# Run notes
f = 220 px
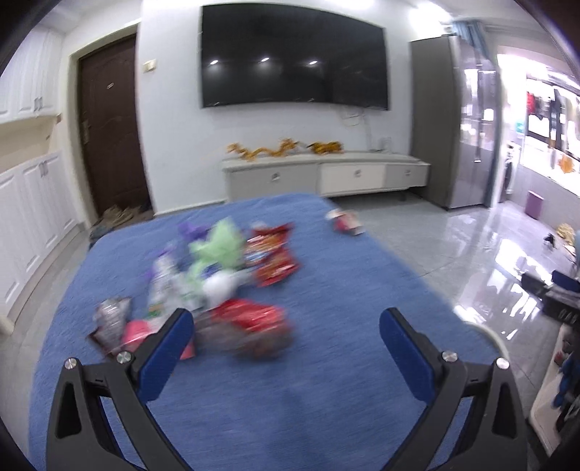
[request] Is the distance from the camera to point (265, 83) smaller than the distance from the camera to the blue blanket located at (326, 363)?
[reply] No.
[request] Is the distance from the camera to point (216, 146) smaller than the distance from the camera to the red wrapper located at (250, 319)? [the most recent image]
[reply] No.
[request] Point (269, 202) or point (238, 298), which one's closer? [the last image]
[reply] I'd say point (238, 298).
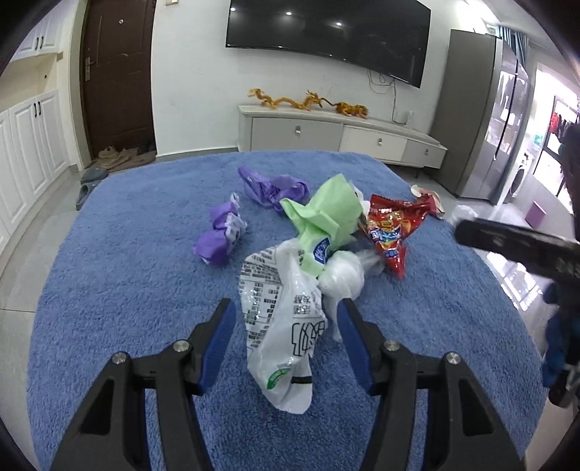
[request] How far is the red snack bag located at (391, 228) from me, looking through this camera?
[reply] Its depth is about 0.19 m.
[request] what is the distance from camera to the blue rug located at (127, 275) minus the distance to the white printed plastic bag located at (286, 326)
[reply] 0.06 m behind.
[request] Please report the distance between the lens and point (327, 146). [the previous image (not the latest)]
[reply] Point (327, 146) sits about 1.55 m away.
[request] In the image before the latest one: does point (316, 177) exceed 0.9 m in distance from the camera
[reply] Yes.
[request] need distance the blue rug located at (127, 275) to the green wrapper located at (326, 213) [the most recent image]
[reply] Roughly 0.20 m in a straight line.
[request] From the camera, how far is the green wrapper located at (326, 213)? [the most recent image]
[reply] 0.19 m.
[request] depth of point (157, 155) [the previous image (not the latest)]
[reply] Roughly 1.33 m from the viewpoint.
